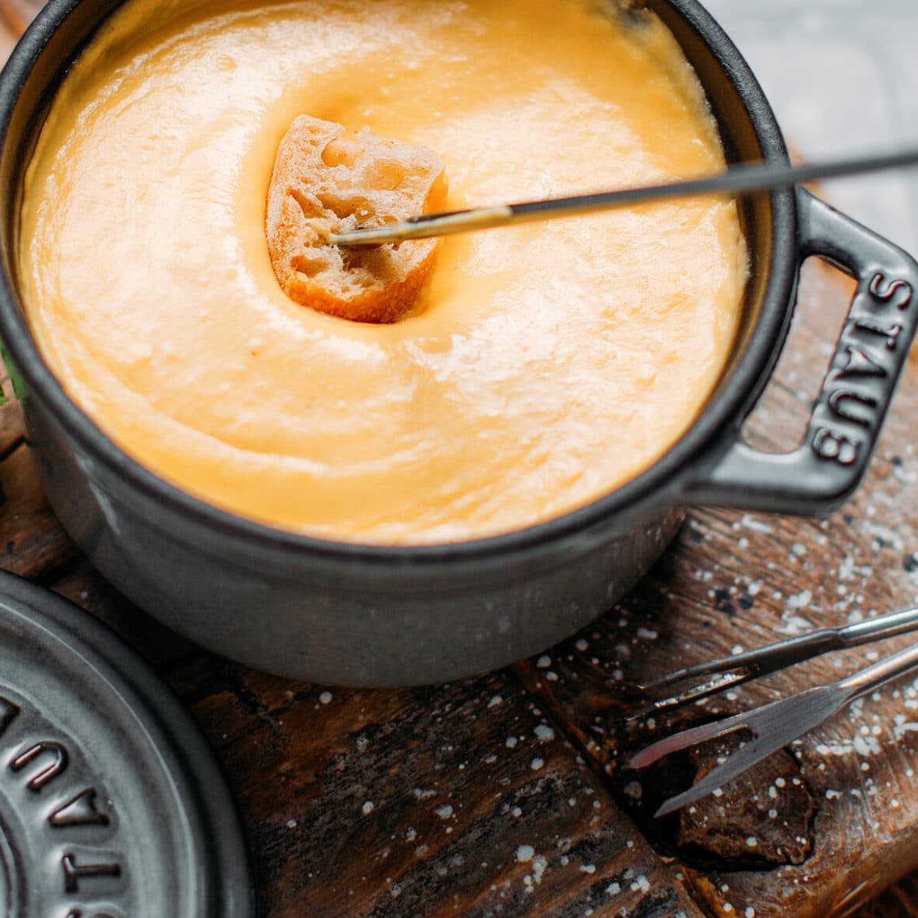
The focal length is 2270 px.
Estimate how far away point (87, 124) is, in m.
0.292
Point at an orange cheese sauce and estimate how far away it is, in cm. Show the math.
Location: (491, 307)
Endpoints: (28, 184), (743, 288)
Size in pixels = √((743 - 28)² + (288 - 184)²) = 723 px
Real size ≈ 9.0 cm
Distance = focal length × real size / size in pixels = 2270 × 9.0 / 723 = 28.3 cm
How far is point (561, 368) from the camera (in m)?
0.274
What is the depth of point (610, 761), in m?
0.288
